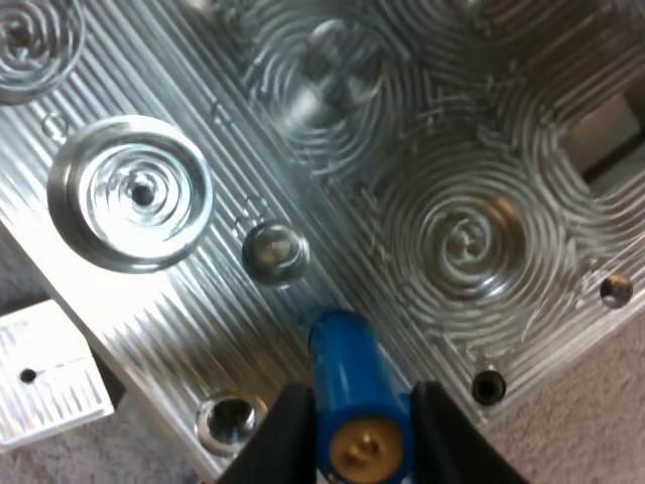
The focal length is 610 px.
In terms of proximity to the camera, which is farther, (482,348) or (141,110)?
(482,348)

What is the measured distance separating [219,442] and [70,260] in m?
0.06

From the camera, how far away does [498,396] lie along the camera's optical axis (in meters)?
0.18

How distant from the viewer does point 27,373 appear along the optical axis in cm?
18.5

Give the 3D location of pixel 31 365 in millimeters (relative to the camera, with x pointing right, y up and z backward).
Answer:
(-89, -34, -185)

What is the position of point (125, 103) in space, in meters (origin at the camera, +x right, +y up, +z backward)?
(-0.052, 0.037, -0.155)

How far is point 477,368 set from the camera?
177 millimetres

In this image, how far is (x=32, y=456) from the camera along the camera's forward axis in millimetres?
215

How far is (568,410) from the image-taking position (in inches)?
9.69

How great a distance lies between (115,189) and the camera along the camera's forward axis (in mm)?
160

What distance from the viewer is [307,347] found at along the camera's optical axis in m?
0.17

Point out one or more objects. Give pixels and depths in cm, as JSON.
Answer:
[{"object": "metal fixture", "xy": [473, 242], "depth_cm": 17.3}, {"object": "small round socket", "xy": [276, 250], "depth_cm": 16.5}]

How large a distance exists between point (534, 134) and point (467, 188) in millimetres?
24

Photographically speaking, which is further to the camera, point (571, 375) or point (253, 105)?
point (571, 375)

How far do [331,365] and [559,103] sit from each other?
10.5 cm

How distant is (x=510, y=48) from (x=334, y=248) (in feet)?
0.24

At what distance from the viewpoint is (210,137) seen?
0.522 ft
